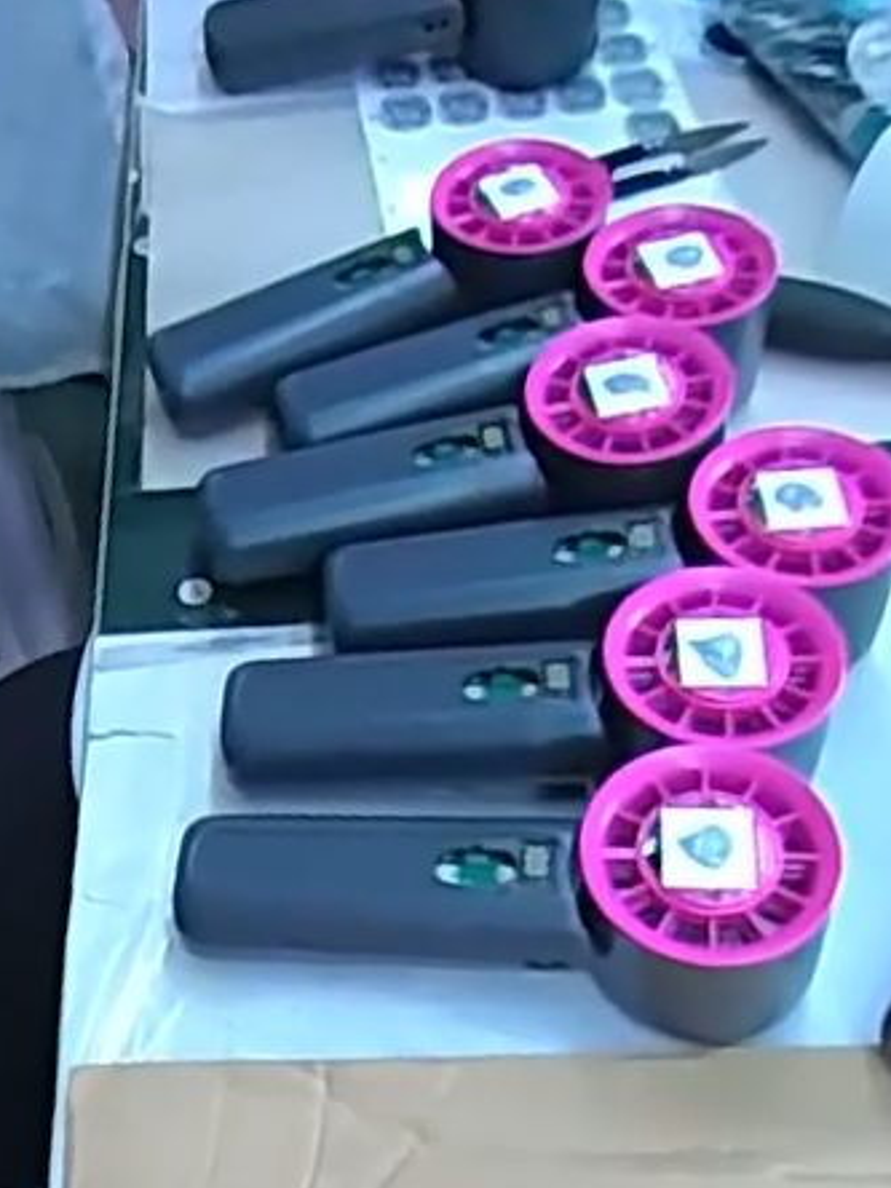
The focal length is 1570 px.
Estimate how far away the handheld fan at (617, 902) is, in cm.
38.7
